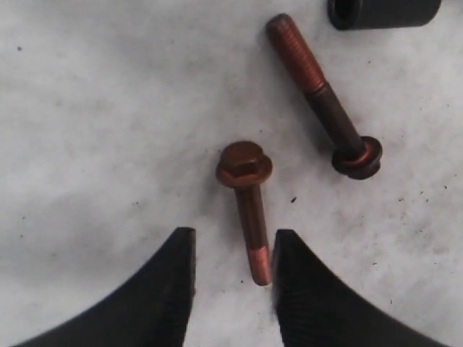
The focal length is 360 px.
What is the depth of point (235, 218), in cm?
15.2
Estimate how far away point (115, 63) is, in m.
0.110
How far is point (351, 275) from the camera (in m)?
0.200
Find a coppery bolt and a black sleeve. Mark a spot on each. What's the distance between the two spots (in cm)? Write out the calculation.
Coppery bolt: pixel (246, 202), depth ≈ 13.9 cm
Black sleeve: pixel (384, 11), depth ≈ 11.7 cm
Gap in the image plane ≈ 7.9 cm
Depth gap = 13.9 - 11.7 = 2.2 cm
Distance = sqrt(gap in the image plane^2 + depth gap^2) = sqrt(7.9^2 + 2.2^2) = 8.2 cm
